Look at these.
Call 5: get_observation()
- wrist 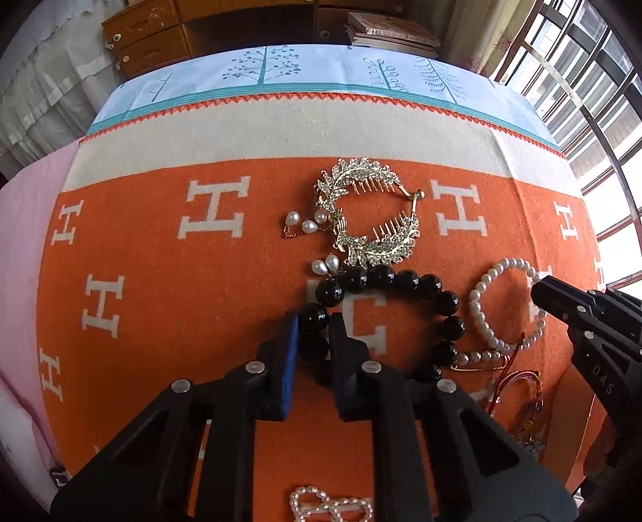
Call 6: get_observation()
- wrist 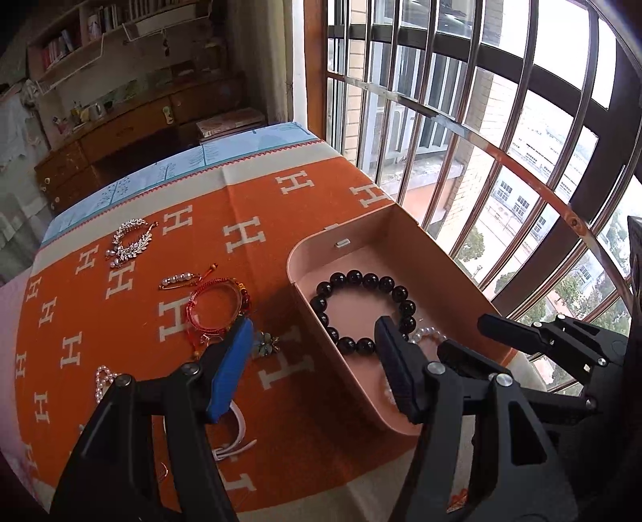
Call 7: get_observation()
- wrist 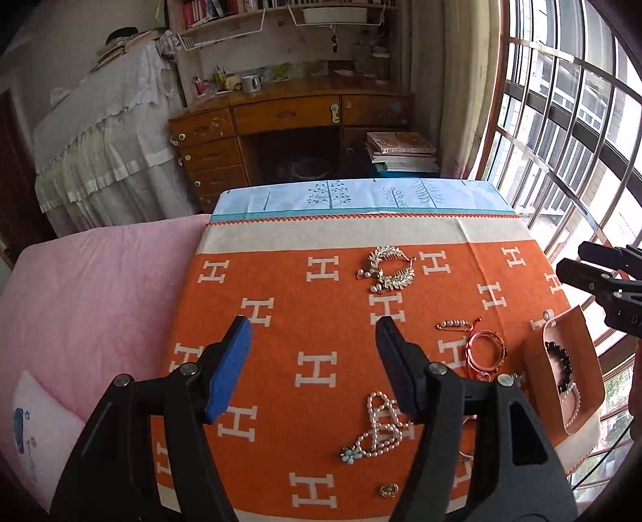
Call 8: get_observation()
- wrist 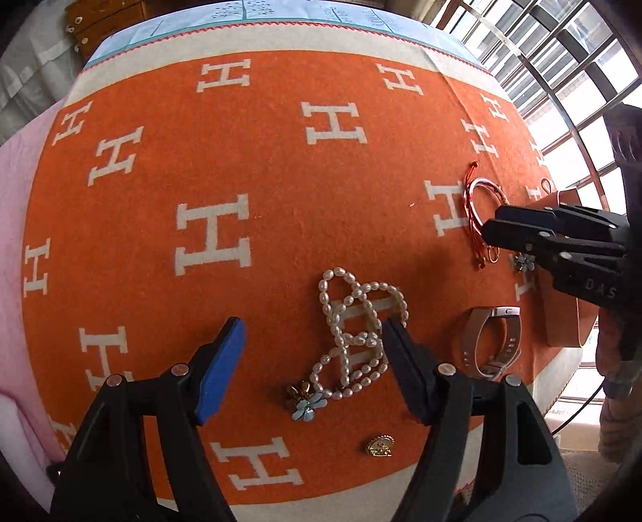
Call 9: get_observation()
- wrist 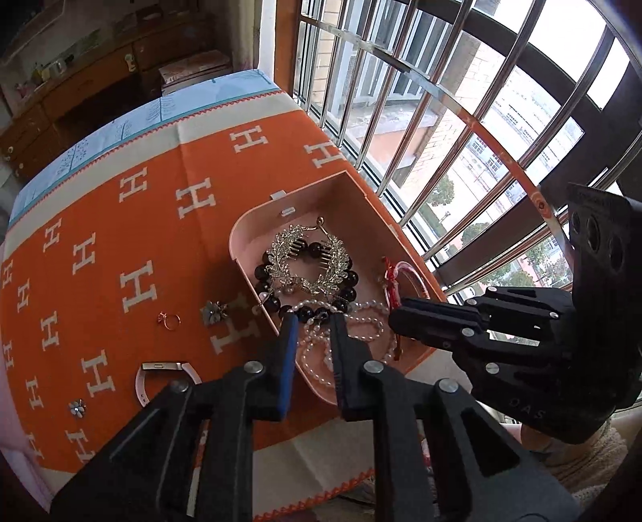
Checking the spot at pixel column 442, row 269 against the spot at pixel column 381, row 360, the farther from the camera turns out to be the spot at pixel column 442, row 269.
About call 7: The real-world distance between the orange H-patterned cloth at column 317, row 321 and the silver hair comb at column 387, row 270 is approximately 130 mm.
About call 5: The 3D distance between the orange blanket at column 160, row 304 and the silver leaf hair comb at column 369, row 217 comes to 145 mm.
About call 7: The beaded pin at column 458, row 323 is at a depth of 281 mm.
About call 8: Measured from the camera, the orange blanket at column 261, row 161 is 152 mm away.
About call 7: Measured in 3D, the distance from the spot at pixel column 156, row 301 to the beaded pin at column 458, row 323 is 606 mm.
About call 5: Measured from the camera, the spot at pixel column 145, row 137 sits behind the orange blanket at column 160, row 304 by 42 mm.
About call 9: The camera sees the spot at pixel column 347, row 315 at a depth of 214 mm.
